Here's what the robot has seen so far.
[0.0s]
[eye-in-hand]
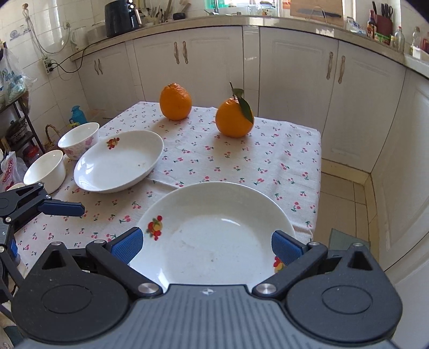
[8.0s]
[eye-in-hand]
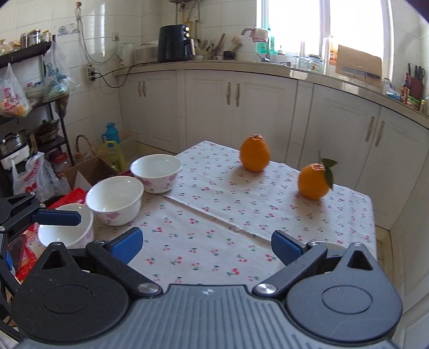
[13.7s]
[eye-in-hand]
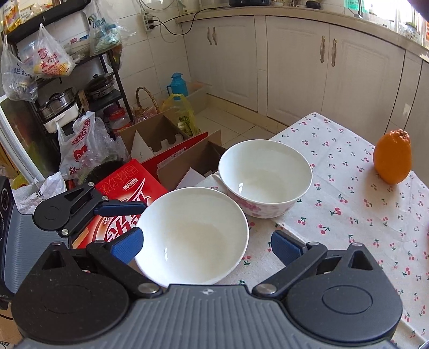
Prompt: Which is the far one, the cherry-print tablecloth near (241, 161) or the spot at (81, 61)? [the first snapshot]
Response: The spot at (81, 61)

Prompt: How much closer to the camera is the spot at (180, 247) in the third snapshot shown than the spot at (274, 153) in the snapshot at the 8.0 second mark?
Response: 36.3 inches

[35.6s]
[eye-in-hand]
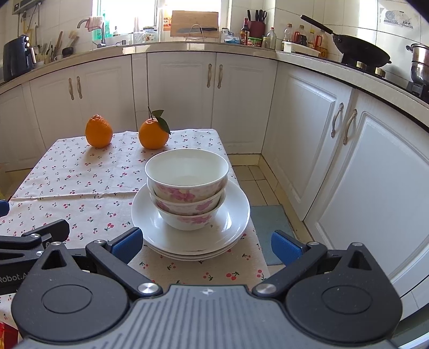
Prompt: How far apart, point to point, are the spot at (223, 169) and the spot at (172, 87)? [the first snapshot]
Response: 9.6 inches

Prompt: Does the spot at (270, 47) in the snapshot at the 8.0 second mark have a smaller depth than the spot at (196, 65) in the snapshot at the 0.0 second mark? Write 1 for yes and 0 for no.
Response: 0

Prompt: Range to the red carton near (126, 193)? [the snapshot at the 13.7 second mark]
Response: 19.4 inches

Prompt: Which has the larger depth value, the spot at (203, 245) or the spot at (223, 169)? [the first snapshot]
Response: The spot at (223, 169)

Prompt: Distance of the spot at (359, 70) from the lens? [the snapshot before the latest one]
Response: 22.9 inches

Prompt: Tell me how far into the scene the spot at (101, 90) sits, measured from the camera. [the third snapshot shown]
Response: 42.2 inches

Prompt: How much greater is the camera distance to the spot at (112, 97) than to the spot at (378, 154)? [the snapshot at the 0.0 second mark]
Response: 26.0 inches

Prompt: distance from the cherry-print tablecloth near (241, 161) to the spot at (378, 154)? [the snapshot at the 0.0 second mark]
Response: 39.3 inches

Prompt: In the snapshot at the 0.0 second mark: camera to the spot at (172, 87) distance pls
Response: 16.7 inches

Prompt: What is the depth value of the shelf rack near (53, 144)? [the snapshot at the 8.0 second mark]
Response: 43.0 inches

